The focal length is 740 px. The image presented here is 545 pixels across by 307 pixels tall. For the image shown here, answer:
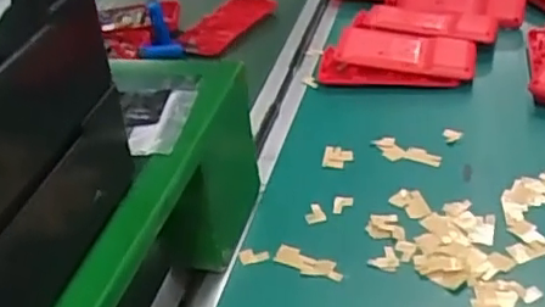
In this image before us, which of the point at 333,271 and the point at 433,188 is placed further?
the point at 433,188

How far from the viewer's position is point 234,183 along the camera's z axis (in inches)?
19.02

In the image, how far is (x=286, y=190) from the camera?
1.742 ft

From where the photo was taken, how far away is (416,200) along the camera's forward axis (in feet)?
1.684

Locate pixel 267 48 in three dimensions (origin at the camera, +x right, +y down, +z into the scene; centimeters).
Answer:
(-0.6, -11.4, 79.1)

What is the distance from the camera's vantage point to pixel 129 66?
483 millimetres

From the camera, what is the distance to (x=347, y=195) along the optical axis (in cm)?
52.4

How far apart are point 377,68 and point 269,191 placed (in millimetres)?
174

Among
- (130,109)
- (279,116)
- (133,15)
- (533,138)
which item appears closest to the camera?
(130,109)

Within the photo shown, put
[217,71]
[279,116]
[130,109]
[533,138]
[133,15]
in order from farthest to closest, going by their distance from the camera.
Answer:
[133,15] > [279,116] > [533,138] > [217,71] > [130,109]

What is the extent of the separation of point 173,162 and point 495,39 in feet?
1.261

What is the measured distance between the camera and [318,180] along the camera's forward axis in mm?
542

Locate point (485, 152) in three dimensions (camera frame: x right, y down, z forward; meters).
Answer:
(0.158, -0.001, 0.548)

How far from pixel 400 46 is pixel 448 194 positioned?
0.616 feet

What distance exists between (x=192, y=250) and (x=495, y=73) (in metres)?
0.333

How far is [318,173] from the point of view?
54.9 centimetres

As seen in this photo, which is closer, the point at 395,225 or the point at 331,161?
the point at 395,225

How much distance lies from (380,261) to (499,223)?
85 mm

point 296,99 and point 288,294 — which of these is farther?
point 296,99

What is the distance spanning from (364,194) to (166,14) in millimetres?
379

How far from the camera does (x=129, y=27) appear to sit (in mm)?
776

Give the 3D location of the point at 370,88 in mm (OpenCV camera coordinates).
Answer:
(85, -57, 642)

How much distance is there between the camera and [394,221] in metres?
0.495
